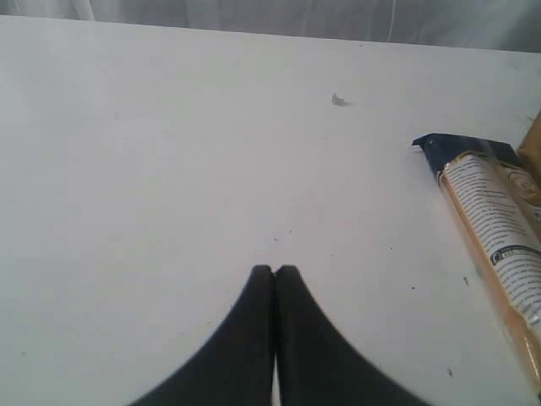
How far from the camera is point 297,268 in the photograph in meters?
0.305

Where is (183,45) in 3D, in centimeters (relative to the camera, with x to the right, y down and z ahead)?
(-13.5, -21.9, 65.9)

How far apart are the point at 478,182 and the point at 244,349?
0.321m

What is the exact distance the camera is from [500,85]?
0.568 meters

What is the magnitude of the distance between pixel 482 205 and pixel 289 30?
1.884 feet

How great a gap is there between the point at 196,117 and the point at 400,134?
23.0cm

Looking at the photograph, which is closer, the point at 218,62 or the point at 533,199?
the point at 533,199

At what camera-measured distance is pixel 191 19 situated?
0.786 metres

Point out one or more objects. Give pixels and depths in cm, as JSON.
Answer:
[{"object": "packet", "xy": [495, 229], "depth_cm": 30.1}]

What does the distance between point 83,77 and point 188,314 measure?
0.409m

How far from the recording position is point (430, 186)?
38.8cm

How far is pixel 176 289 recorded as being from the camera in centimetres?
29.0

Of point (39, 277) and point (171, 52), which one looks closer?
point (39, 277)

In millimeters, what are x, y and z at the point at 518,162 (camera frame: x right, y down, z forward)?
(233, -20, 393)

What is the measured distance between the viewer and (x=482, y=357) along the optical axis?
25.7 centimetres

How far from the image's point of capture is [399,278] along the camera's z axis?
303mm

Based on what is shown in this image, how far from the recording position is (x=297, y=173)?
0.399 meters

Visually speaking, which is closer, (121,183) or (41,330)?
(41,330)
